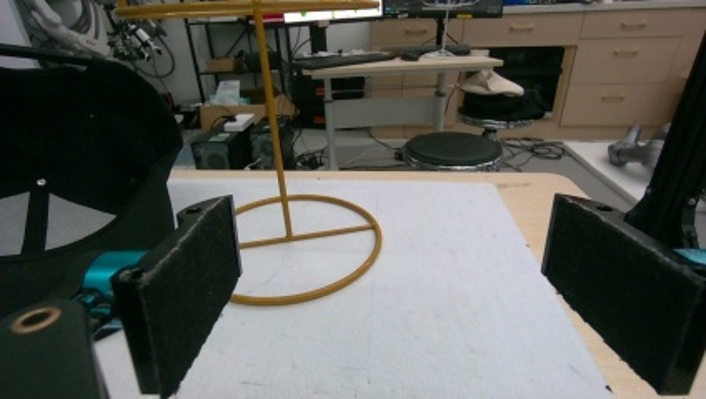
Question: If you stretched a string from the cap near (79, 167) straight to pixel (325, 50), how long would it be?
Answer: 5.2 feet

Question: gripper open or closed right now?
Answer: The gripper is open.

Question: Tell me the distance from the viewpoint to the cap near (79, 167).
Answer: 1.1 feet

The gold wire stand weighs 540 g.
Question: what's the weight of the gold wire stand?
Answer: 540 g

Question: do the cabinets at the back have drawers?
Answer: yes, they do

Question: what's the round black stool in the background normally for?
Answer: sitting on

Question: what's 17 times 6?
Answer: 17 times 6 is 102.

